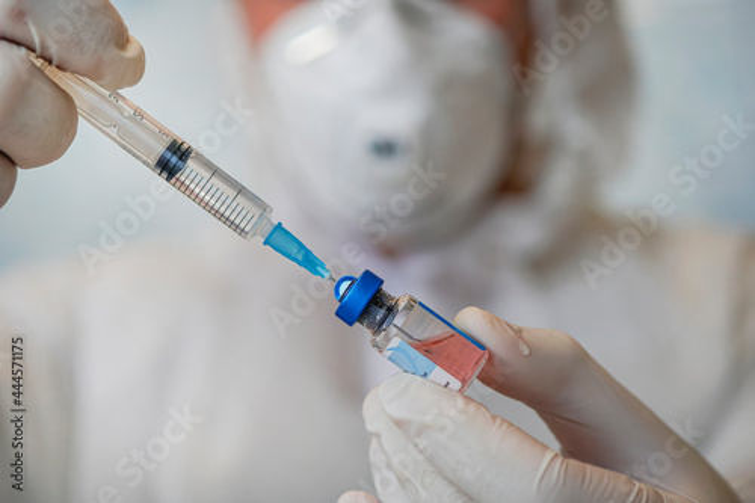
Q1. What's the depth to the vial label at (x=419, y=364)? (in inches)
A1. 9.1 inches

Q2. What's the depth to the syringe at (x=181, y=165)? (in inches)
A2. 9.3 inches

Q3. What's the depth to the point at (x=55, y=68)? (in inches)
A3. 9.0 inches

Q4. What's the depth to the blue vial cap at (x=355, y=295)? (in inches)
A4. 8.4 inches

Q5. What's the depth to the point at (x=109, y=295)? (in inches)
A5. 13.9 inches

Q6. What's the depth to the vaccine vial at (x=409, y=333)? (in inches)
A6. 9.0 inches

